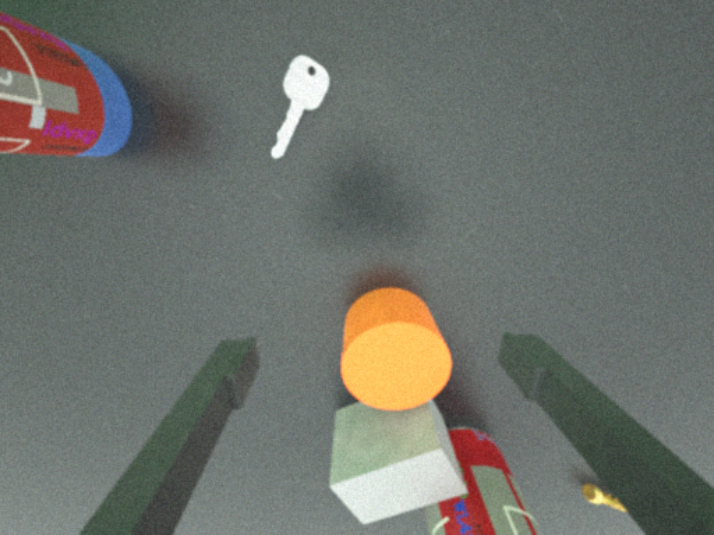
From the hand's current position, the key is to the left.
From the hand's current position, the cylinder located at <393, 350> is to the right.
From the hand's current position, the block is to the right.
